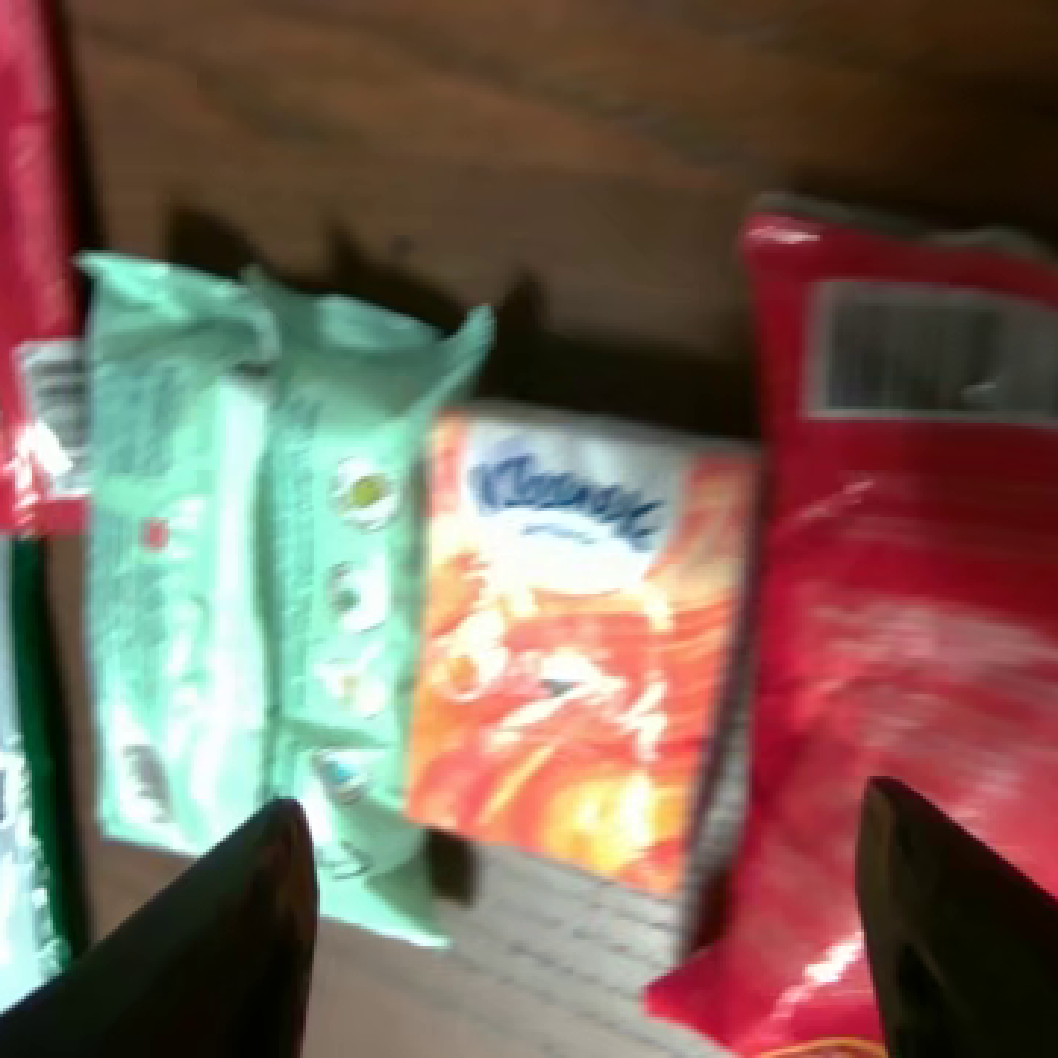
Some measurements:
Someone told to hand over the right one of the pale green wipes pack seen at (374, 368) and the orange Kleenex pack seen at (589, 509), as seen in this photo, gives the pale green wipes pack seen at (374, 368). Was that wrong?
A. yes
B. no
A. yes
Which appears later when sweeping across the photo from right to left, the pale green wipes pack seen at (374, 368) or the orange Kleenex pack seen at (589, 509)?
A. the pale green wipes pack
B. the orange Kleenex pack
A. the pale green wipes pack
